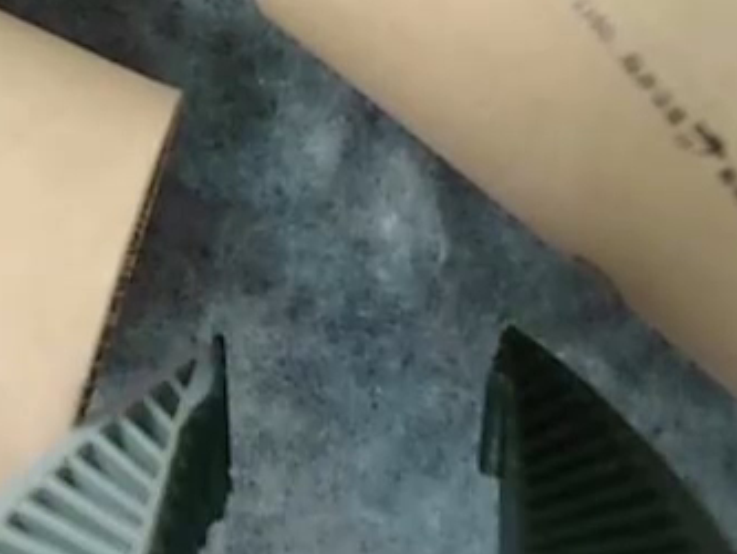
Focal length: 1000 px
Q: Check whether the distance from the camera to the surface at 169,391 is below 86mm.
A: no
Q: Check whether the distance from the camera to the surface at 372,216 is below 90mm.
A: no
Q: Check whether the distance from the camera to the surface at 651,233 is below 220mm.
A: yes
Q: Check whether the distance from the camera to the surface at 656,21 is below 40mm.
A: no
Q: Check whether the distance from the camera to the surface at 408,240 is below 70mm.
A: no
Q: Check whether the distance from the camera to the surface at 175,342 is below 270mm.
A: yes
